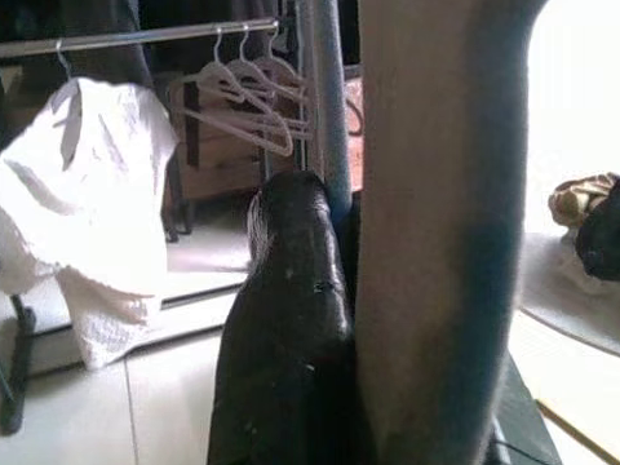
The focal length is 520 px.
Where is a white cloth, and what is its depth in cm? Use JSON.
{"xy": [79, 180], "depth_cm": 85.6}
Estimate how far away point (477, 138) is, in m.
0.06
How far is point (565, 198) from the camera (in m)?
0.89
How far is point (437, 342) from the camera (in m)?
0.06
